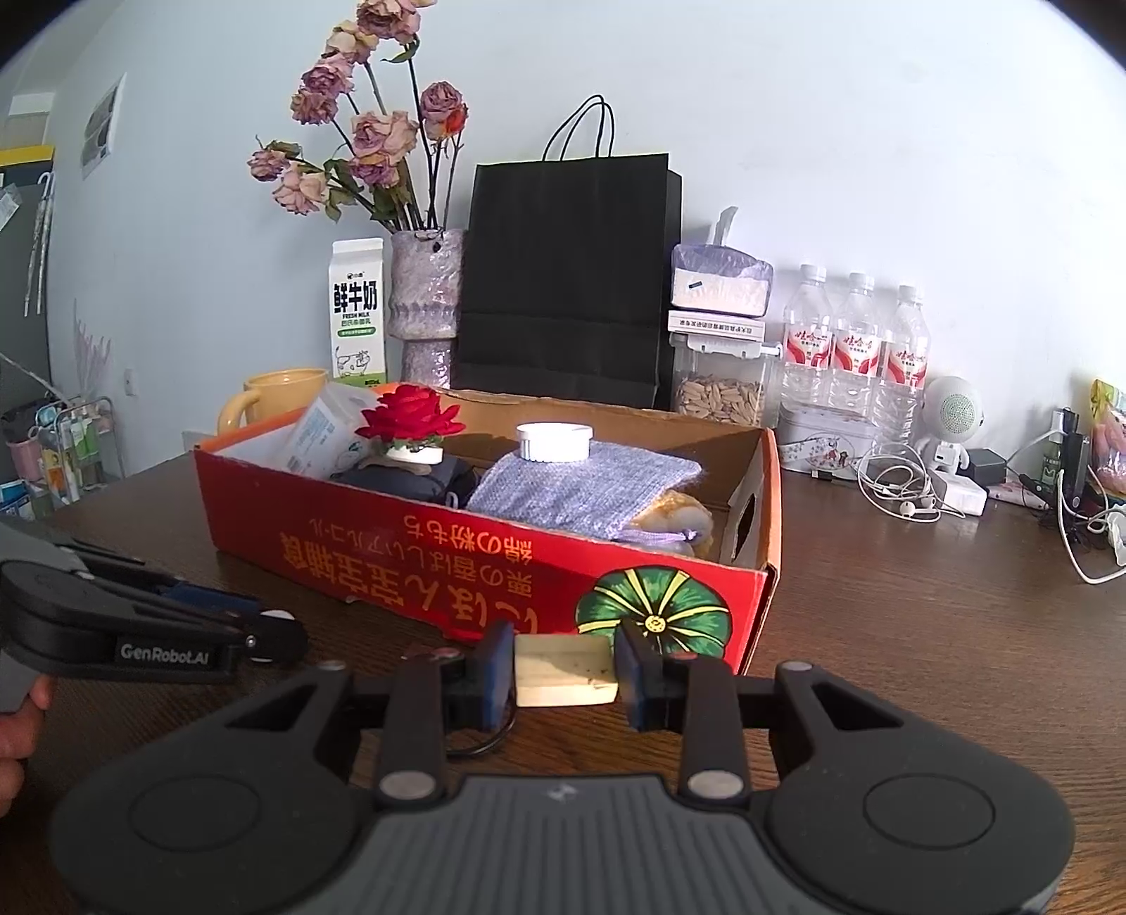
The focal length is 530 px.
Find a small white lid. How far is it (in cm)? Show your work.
Location: (549, 443)
Opposite edges: (519, 442), (590, 442)
Apparent size = 590 - 519 = 71 px
True size ~ 3.7 cm
Distance = focal length * true size / apparent size = 530 * 3.7 / 71 = 27.6 cm
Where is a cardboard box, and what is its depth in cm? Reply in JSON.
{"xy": [451, 570], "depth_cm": 21.4}
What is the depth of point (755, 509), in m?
0.271
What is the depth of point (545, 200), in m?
0.537
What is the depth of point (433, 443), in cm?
31.8
